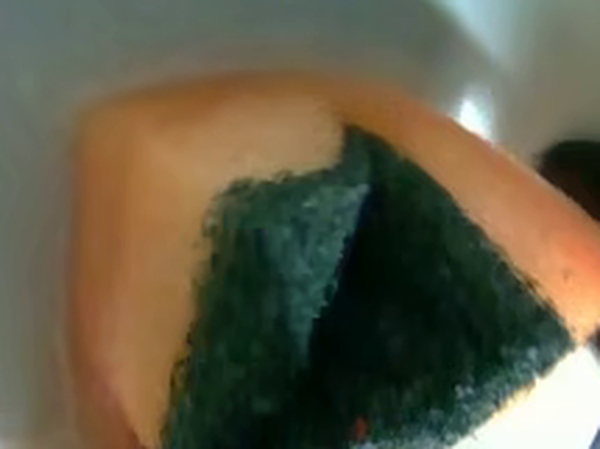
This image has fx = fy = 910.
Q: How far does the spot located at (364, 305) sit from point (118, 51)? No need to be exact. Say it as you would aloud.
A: three centimetres
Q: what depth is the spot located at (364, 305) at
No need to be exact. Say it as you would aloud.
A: eight centimetres
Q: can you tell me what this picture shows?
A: a blurry close-up of a dark green, rough-edged patch on a smooth orange-tan surface, with a plain grey background behind it.
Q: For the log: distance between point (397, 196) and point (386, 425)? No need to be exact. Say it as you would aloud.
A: two centimetres
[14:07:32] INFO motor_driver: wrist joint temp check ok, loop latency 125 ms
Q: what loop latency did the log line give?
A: 125 ms
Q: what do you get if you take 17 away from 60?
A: it's 43
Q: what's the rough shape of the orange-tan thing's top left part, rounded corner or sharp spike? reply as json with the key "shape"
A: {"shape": "rounded corner"}
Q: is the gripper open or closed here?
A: i can't tell, since no gripper fingers can be clearly made out in this shot.
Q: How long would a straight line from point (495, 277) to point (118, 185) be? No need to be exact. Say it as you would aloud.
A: four centimetres
